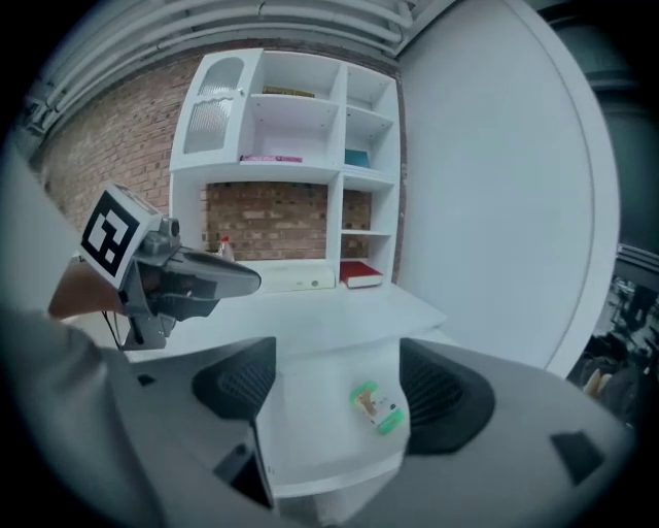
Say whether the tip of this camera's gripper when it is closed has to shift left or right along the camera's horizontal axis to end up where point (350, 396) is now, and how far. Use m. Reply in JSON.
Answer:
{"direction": "right", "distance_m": 0.048}

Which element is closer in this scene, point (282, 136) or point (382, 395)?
point (382, 395)

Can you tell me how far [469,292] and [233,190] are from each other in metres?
1.338

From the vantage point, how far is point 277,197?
32.26 inches

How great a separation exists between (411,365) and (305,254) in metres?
0.907

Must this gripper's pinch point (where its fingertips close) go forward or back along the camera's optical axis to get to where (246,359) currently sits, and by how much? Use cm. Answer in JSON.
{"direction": "back", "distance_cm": 4.9}

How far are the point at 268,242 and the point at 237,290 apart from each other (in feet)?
2.552

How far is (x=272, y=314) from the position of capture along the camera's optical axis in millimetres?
461

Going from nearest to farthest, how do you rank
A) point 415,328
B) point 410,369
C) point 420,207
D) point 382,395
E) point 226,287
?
point 410,369
point 226,287
point 382,395
point 415,328
point 420,207

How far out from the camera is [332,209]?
729mm

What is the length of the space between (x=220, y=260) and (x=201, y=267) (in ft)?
0.096

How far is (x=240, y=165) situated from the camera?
0.487m

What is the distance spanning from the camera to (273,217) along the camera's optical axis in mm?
841

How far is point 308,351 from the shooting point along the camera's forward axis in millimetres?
323

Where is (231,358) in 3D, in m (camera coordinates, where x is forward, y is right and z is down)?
(0.050, -0.041, 0.038)

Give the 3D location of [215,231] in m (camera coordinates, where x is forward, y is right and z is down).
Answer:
(0.769, -0.686, -0.182)

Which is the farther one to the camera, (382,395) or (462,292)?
(462,292)

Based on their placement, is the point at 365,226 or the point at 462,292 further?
the point at 365,226

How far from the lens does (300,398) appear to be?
0.307 m

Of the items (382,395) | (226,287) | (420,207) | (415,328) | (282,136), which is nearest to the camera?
(226,287)

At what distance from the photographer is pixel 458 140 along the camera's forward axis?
541mm

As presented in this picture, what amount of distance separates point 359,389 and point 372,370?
0.083 meters

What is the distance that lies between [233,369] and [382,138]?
3.342 feet

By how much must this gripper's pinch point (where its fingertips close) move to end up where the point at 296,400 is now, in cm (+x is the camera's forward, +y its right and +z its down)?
(19.3, -8.5, 28.3)

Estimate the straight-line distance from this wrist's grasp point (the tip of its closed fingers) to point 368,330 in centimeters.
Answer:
34.3

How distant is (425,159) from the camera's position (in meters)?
0.779

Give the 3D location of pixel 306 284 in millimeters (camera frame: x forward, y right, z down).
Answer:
(641, -115, 89)
